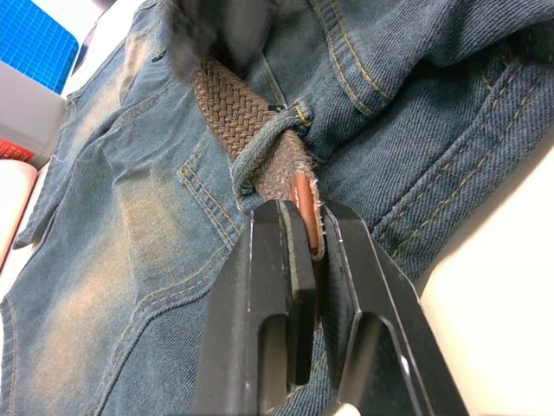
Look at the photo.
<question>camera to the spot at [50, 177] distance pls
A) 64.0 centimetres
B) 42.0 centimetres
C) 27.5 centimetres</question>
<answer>B</answer>
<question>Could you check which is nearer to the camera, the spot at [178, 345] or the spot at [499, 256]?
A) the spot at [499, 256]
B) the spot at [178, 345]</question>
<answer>A</answer>
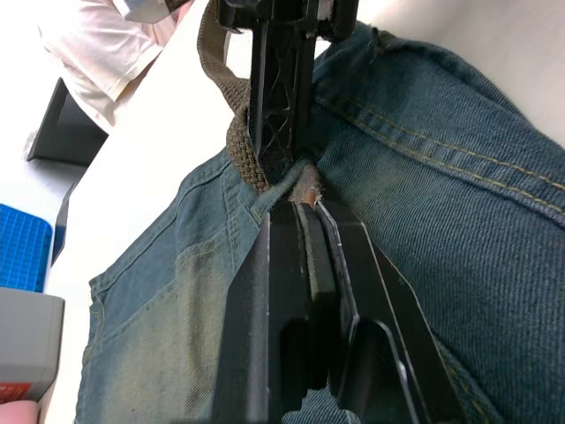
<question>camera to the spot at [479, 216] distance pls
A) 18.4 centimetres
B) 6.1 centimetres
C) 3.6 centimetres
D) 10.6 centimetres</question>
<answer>D</answer>
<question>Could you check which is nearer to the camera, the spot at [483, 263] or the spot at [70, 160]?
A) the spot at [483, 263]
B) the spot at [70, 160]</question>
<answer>A</answer>
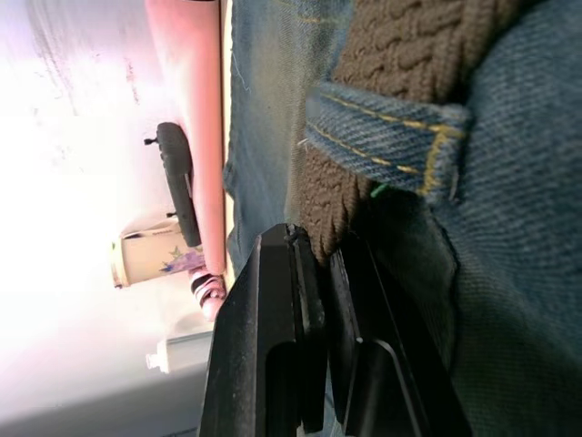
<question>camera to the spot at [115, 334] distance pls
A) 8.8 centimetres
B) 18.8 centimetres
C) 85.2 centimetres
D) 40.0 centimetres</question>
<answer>C</answer>
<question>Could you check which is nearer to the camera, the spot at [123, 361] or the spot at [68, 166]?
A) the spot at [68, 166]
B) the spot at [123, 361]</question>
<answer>A</answer>
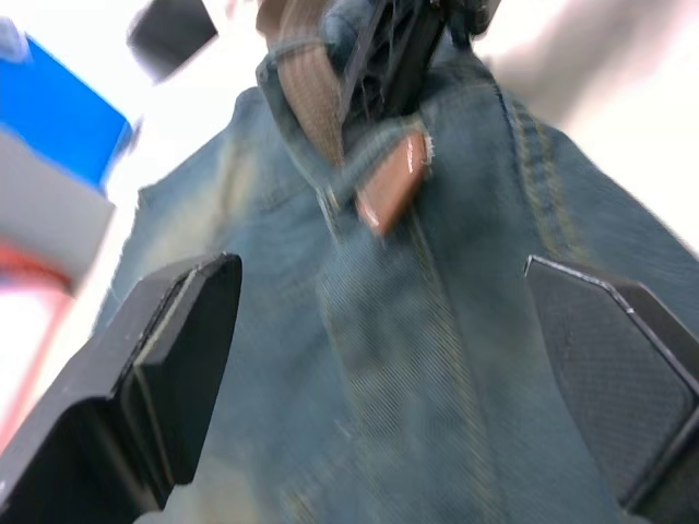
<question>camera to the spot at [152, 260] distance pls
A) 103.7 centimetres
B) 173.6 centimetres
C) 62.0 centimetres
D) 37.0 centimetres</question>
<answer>D</answer>
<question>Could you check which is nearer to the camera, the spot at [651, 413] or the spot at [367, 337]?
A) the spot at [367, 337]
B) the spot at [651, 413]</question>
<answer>B</answer>
